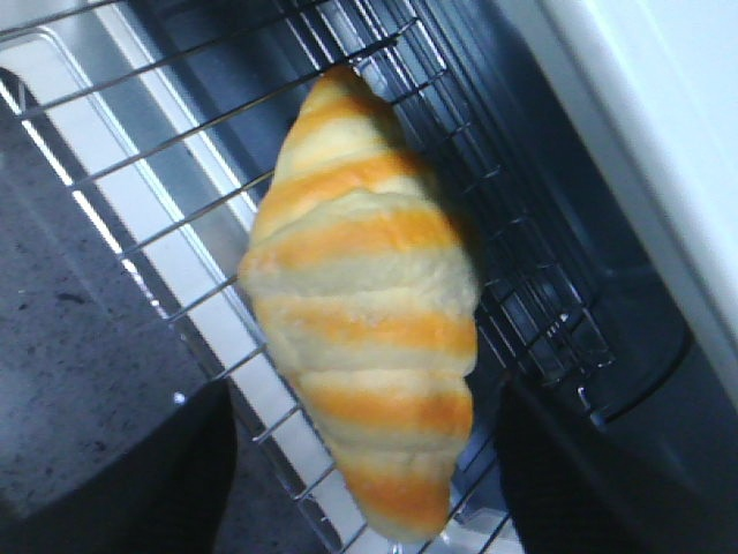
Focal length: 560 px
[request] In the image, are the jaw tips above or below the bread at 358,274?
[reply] below
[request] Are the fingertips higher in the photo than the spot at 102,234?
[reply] no
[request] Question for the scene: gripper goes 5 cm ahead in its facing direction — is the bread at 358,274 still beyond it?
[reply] no
